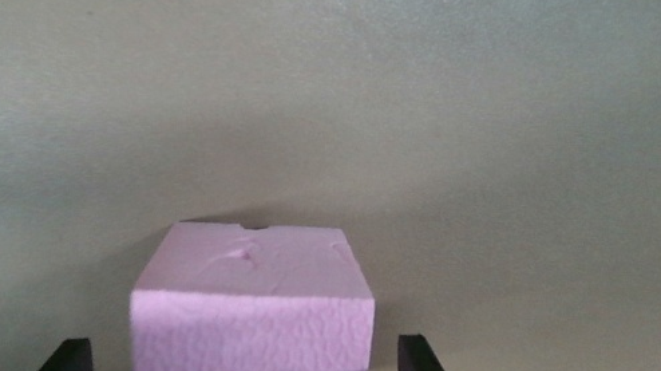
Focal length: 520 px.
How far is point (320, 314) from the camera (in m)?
0.127
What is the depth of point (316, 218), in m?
0.187
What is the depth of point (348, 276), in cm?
14.2
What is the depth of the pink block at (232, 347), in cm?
12.9
